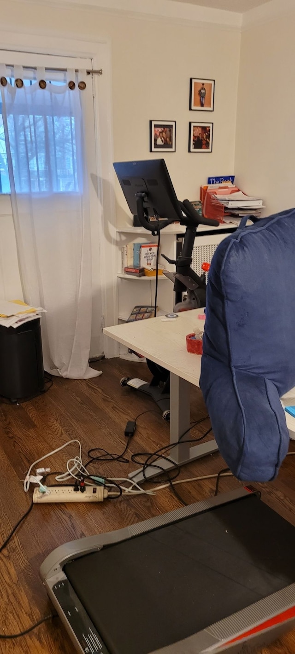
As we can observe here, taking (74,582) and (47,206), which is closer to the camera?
(74,582)

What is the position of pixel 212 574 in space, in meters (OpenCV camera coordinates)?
(0.19, 0.75, 1.48)

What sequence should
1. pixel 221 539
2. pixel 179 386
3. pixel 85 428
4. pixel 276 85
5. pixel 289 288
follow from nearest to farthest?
pixel 289 288 < pixel 221 539 < pixel 179 386 < pixel 85 428 < pixel 276 85

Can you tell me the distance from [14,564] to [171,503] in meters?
0.65

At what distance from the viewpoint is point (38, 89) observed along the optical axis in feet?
9.39

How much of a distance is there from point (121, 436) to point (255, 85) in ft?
8.81

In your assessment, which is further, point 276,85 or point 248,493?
point 276,85

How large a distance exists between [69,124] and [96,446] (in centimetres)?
194

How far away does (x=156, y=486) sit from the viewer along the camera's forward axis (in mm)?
2166

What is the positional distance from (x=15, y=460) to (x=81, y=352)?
107 centimetres

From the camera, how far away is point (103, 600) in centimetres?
137

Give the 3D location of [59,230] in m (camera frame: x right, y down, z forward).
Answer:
(-0.56, -0.62, 3.13)

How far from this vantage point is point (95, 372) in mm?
3367

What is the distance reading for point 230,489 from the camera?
210 cm

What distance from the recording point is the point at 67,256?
3199mm

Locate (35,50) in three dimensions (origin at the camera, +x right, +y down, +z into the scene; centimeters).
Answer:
(-65, -161, 285)

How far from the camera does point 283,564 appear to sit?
1.51 meters

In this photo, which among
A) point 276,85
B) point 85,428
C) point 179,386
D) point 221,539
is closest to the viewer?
point 221,539

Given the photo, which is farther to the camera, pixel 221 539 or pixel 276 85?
pixel 276 85

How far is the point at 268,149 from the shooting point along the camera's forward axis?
352 centimetres

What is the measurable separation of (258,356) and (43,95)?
7.57 ft

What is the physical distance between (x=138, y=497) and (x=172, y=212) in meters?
1.33

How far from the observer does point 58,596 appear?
1401 millimetres
